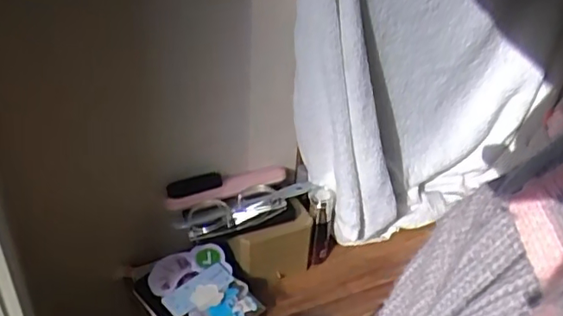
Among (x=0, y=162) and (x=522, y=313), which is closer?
(x=522, y=313)

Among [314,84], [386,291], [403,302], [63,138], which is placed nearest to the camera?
[403,302]

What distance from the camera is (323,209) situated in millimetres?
902

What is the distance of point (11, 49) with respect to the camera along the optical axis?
0.557 meters

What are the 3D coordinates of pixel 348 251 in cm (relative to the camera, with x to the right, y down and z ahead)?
(11.4, 16.0, 100.0)

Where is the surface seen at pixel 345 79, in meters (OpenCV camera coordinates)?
(0.088, -0.107, 0.806)

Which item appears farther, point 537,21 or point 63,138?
point 537,21

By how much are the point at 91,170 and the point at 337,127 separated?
0.345 m

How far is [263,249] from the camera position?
34.31 inches

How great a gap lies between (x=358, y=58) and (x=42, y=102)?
397mm

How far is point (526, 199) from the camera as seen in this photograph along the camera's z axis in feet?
0.811

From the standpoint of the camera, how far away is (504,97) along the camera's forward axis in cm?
101.7

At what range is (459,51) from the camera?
3.079 feet

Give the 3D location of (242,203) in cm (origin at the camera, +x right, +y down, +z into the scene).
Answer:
(-6.0, 6.9, 88.8)

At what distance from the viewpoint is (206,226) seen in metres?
0.831

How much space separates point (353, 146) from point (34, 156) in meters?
0.427

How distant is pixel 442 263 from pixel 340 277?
0.663 metres

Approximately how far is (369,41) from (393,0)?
0.214 feet

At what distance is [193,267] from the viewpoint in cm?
85.7

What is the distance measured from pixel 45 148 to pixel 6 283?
0.233 m

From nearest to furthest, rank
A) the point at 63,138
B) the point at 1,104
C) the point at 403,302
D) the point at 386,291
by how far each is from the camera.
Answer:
the point at 403,302, the point at 1,104, the point at 63,138, the point at 386,291

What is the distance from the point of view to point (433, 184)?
1.129m

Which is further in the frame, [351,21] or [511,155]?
[511,155]
